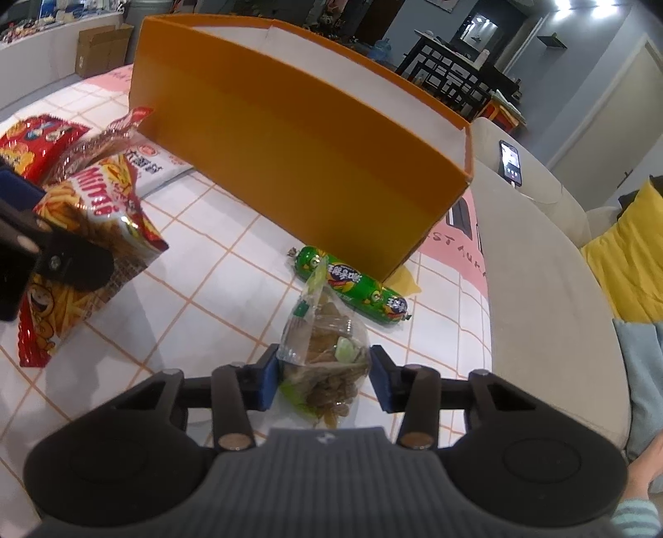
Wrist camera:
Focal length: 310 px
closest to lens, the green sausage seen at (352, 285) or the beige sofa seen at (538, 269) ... the green sausage
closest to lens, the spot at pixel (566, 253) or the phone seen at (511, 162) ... the spot at pixel (566, 253)
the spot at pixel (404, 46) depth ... 141.8 inches
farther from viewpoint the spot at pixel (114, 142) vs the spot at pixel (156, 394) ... the spot at pixel (114, 142)
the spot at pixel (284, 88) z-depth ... 6.4 inches
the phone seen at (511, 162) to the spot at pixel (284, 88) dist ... 33.4 inches
